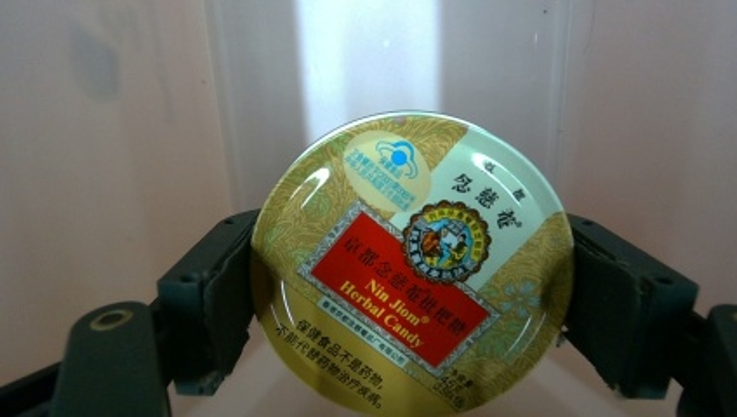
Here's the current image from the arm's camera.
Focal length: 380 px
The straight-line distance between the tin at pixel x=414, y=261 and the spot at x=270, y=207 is 28 millimetres.
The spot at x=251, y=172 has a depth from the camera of 165 millimetres.
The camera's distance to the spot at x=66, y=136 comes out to 163 millimetres.
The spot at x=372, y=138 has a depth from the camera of 66 millimetres.
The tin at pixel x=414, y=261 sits 69 millimetres from the camera.
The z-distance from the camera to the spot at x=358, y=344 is 72 millimetres.
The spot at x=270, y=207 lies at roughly 70 millimetres from the camera.
